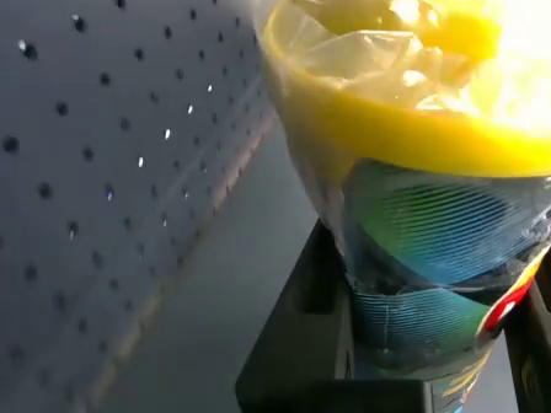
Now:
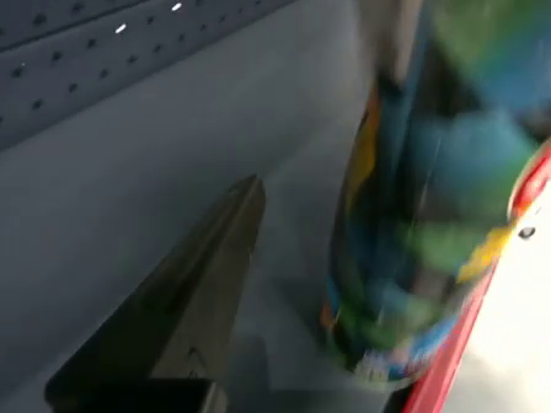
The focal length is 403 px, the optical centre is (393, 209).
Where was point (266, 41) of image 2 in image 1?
[275, 179]
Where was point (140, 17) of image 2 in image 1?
[154, 224]
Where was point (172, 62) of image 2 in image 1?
[189, 247]
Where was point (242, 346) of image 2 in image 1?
out of view
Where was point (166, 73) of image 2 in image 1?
[189, 266]
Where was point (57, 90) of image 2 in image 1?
[88, 361]
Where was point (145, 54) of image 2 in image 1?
[164, 258]
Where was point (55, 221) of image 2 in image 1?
out of view
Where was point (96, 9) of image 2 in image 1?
[112, 246]
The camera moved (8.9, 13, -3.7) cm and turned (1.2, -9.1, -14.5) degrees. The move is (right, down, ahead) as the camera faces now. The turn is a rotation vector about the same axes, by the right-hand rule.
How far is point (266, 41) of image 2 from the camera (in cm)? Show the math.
In image 1: (275, 179)
Lens distortion: small
With the camera's turn undone = (275, 179) rotated by (-1.2, 9.1, 14.5) degrees = (351, 168)
Parallax in y = 168 − 41 = 127 px
Pixels from centre = 168 − 209 = -41 px
Depth = (focal length × move down − pixels from centre × move ahead) / parallax = (403 × 13 − (-41) × (-3.7)) / 127 = (5239 − 151.7) / 127 = 5087.3 / 127 = 40.1 cm
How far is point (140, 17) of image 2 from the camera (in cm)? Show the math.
In image 1: (154, 224)
Lens distortion: small
With the camera's turn undone = (154, 224) rotated by (-1.2, 9.1, 14.5) degrees = (236, 183)
Parallax in y = 183 − 17 = 166 px
Pixels from centre = 183 − 209 = -26 px
Depth = (focal length × move down − pixels from centre × move ahead) / parallax = (403 × 13 − (-26) × (-3.7)) / 166 = (5239 − 96.2) / 166 = 5142.8 / 166 = 31.0 cm
